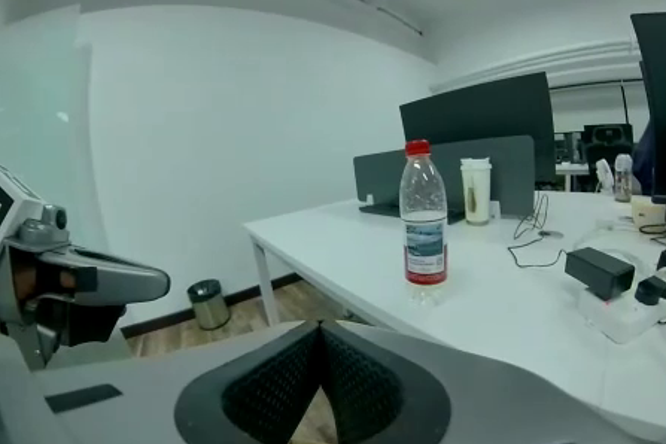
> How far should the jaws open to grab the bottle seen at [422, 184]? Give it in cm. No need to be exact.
Around 6 cm.
